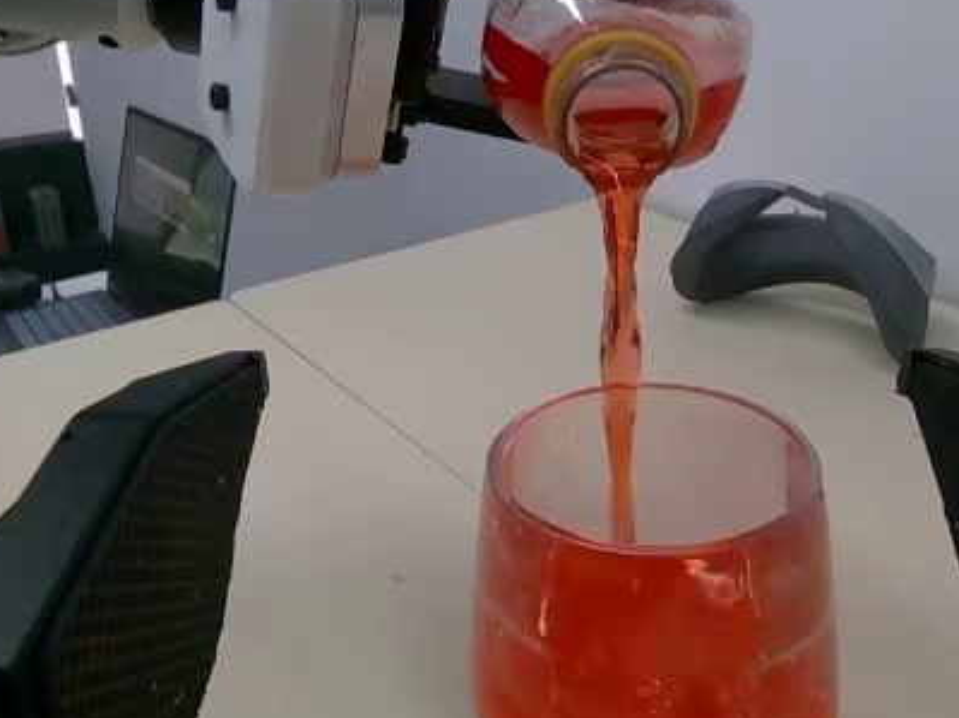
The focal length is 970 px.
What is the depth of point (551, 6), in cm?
22.1
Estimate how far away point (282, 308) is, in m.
0.669
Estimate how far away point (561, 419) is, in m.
0.202
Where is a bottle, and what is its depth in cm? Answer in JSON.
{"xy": [616, 68], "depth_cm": 21.1}
